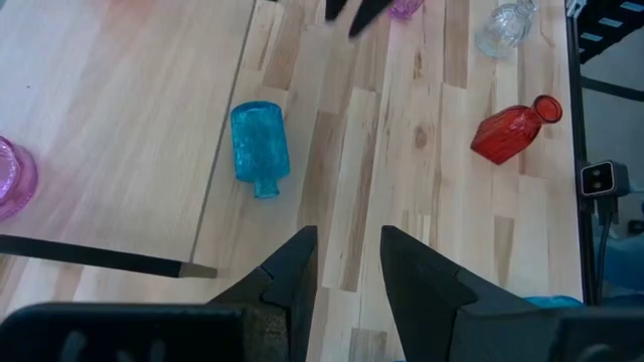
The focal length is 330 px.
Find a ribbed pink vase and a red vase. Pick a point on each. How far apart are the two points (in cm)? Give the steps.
Ribbed pink vase: pixel (18, 172), depth ≈ 22.5 cm
Red vase: pixel (508, 131), depth ≈ 42.4 cm
Offset across the image ≈ 45.9 cm
Depth offset = 42.4 − 22.5 = 19.9 cm
Total distance = √(offset across the image² + depth offset²) = √(45.9² + 19.9²) = 50.0 cm
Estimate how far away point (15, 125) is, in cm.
24.7
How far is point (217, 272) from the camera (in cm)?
38.1
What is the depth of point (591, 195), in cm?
46.3
